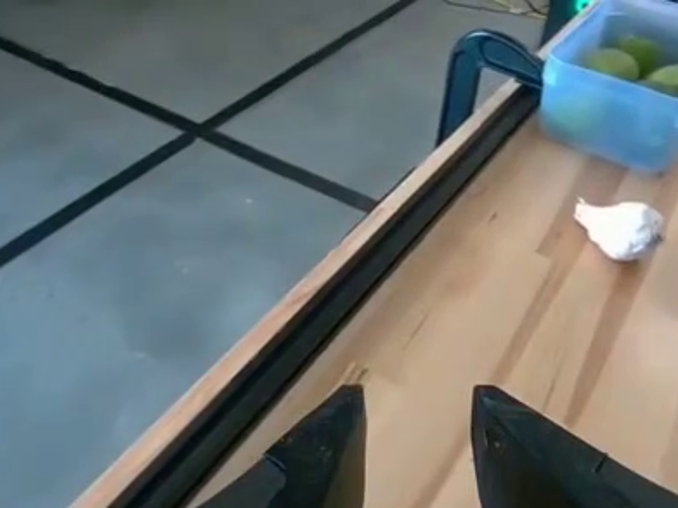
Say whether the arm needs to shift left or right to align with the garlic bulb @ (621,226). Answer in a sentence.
Horizontally, the garlic bulb @ (621,226) is offset from the gripper to the right.
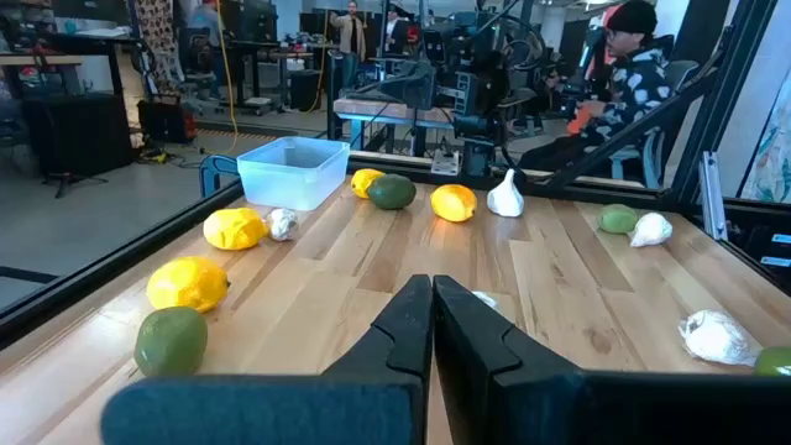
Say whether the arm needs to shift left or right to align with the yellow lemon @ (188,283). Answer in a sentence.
Horizontally, the yellow lemon @ (188,283) is offset from the gripper to the left.
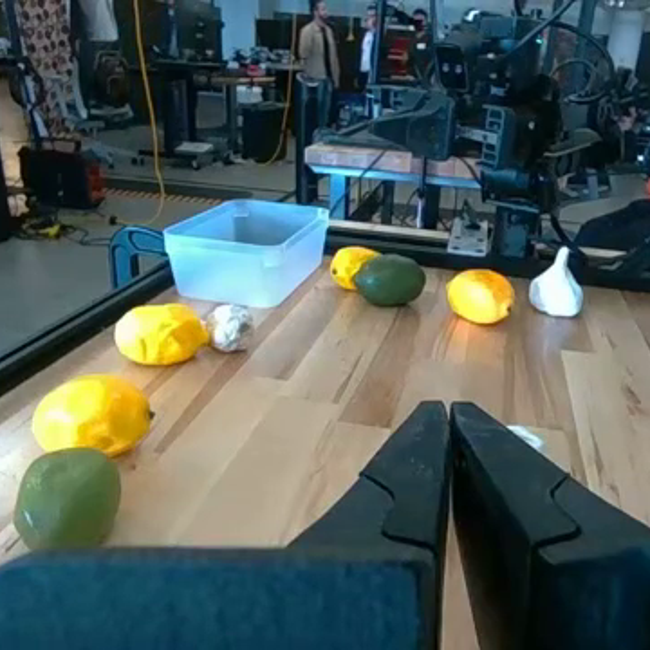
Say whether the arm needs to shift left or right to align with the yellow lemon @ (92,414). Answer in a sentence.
Horizontally, the yellow lemon @ (92,414) is offset from the gripper to the left.
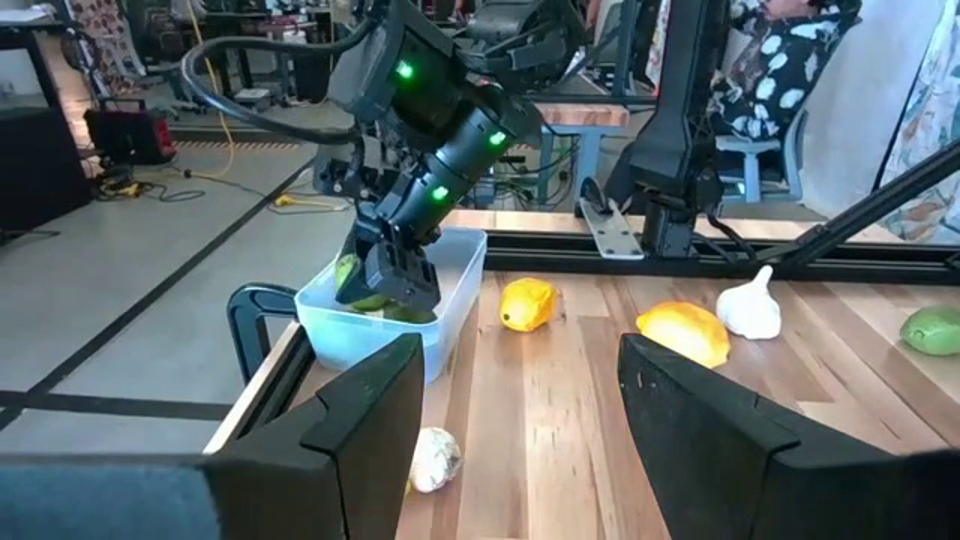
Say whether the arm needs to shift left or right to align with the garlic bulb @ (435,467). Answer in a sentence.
Horizontally, the garlic bulb @ (435,467) is offset from the gripper to the left.
